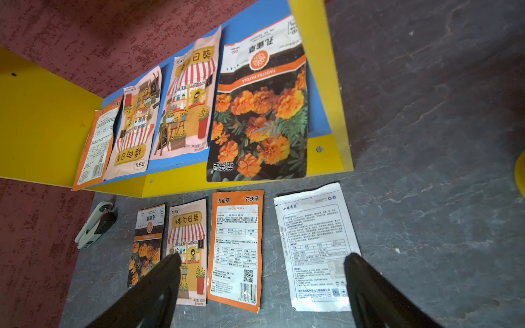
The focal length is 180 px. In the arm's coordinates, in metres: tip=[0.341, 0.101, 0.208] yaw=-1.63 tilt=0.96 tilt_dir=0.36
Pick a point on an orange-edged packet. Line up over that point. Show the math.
Orange-edged packet: pixel (236, 260)
Going straight down, the gripper lands at: (330, 250)
Error right in the image: about -0.152 m
Error up in the image: about -0.019 m
Image right, in the arm's axes = (cos(yaw), sin(yaw)) = (cos(-1.63), sin(-1.63)) = (-0.059, -0.998)
Image up, in the arm's axes = (-sin(yaw), cos(yaw)) = (0.998, -0.059)
Move = error right * image right + error up * image up = -0.152 * (-0.059, -0.998) + (-0.019) * (0.998, -0.059) = (-0.010, 0.153) m
Goal = tip + move = (0.341, 0.101) + (-0.010, 0.153) = (0.331, 0.254) m
Length of the move = sqrt((-0.010)^2 + 0.153^2) = 0.153 m
Already lined up (within 0.02 m)? 0.153 >= 0.02, so no
